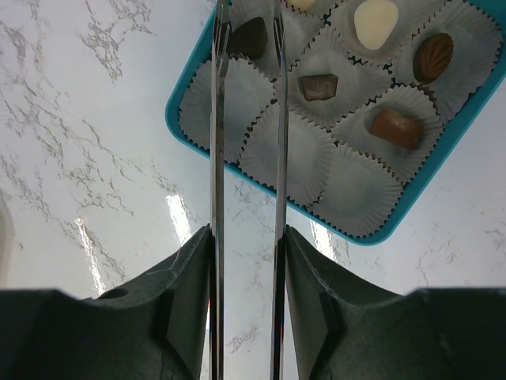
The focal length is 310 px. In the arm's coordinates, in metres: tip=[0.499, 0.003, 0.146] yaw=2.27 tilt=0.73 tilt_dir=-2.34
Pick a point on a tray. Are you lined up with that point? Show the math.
Tray: at (457, 127)
Spot straight below the gripper: (262, 193)
Error right in the image ≈ 0.137 m
Error up in the image ≈ 0.053 m
Image right, in the arm's axes = (cos(yaw), sin(yaw)) = (cos(2.27), sin(2.27)) = (-0.644, 0.765)
Image up, in the arm's axes = (-sin(yaw), cos(yaw)) = (-0.765, -0.644)
Move = error right × image right + error up × image up = 0.137 × (-0.644, 0.765) + 0.053 × (-0.765, -0.644) = (-0.129, 0.071) m
New position = tip + move = (0.499, 0.003) + (-0.129, 0.071) = (0.370, 0.074) m
Length of the move = √((-0.129)² + 0.071²) = 0.147 m
Lined up (within 0.02 m)? 0.147 ≥ 0.02, so no
